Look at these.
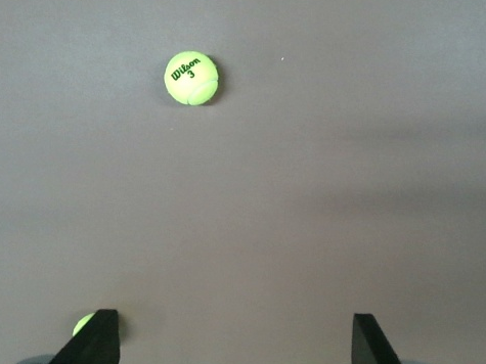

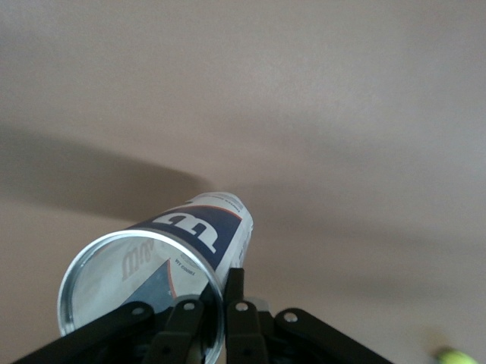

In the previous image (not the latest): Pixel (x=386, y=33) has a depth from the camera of 52.1 centimetres.
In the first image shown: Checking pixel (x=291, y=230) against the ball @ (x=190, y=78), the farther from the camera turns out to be pixel (x=291, y=230).
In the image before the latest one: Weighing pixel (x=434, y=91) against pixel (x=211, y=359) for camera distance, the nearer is pixel (x=434, y=91).
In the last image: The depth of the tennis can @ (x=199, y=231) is 14.9 centimetres.
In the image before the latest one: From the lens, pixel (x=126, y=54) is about 55.2 centimetres away.
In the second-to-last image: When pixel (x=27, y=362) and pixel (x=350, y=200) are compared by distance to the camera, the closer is pixel (x=350, y=200).
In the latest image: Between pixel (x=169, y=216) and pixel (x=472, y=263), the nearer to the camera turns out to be pixel (x=169, y=216).
